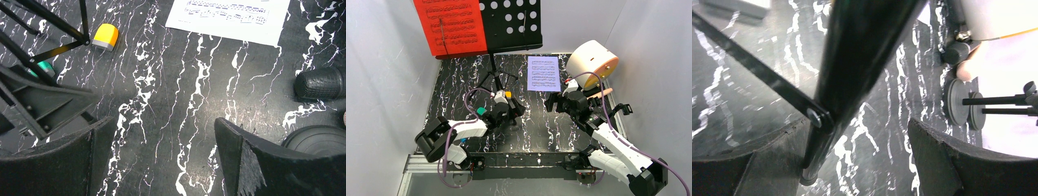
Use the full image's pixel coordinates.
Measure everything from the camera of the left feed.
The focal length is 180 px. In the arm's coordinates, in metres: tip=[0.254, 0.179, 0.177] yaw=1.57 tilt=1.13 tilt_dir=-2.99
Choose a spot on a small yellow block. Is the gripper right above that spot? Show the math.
Small yellow block: at (105, 36)
Spot straight below the gripper: (196, 131)
Offset right in the image ≈ -0.177 m
Offset up in the image ≈ 0.196 m
Image right, in the arm's axes = (cos(yaw), sin(yaw)) = (cos(1.57), sin(1.57)) = (0.001, 1.000)
Image up, in the arm's axes = (-sin(yaw), cos(yaw)) = (-1.000, 0.001)
Move = offset right × image right + offset up × image up = -0.177 × (0.001, 1.000) + 0.196 × (-1.000, 0.001) = (-0.196, -0.177) m
Goal = tip + move = (0.254, 0.179) + (-0.196, -0.177) = (0.058, 0.002) m
Length of the move = √((-0.196)² + (-0.177)²) = 0.264 m
Lined up (within 0.02 m)? 0.264 ≥ 0.02, so no
